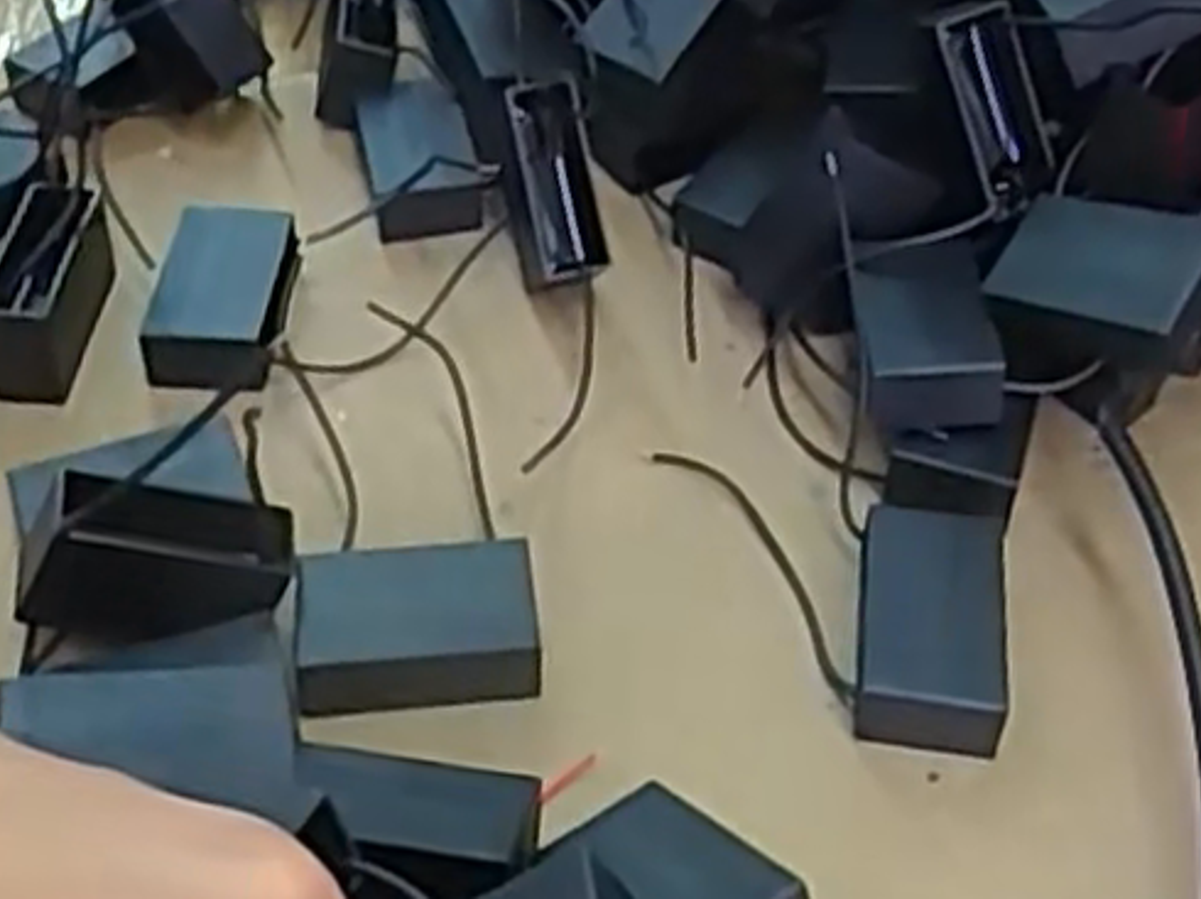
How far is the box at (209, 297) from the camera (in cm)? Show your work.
Edge pixels: (219, 205), (219, 388)
Real size ≈ 4.5 cm
Size in the image = 388 - 205 = 183 px
Focal length ≈ 1660 px
Distance = focal length · real size / size in the image = 1660 · 4.5 / 183 = 40.8 cm
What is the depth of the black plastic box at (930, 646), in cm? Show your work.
Edge pixels: (939, 511), (928, 750)
Real size ≈ 4.9 cm
Size in the image = √((939 - 928)² + (750 - 511)²) = 239 px
Distance = focal length · real size / size in the image = 1660 · 4.9 / 239 = 34.0 cm
